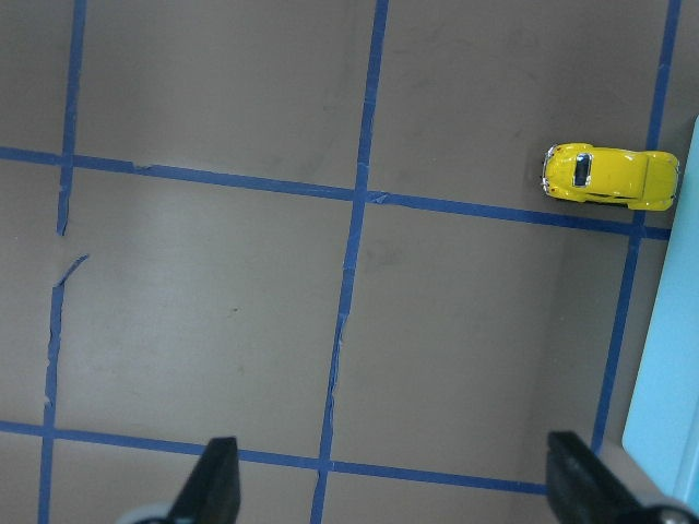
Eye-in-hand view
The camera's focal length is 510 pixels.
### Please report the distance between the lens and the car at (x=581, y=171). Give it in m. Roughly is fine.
0.40 m

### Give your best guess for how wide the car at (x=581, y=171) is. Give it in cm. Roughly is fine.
4 cm

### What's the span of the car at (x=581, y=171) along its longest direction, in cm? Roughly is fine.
11 cm

